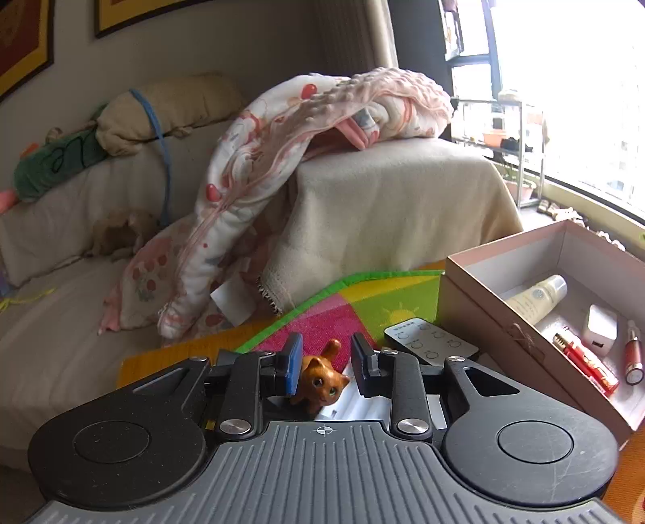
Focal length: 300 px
please estimate depth for the colourful play mat seen at [323, 310]
In inches, please. Digits only.
Answer: 11.7
please estimate depth for the spot at pixel [368, 384]
In inches, please. Digits only.
Answer: 3.8
please estimate depth for the orange cat figurine seen at [321, 377]
In inches, please. Digits only.
Answer: 7.0
please estimate depth for the beige sofa seen at [383, 210]
In inches, please. Digits only.
Answer: 12.6
please estimate depth for the spot at pixel [204, 61]
In inches, please. Digits only.
Answer: 31.9
please estimate depth for the cream tube seen at [536, 298]
In inches, please. Digits only.
Answer: 9.0
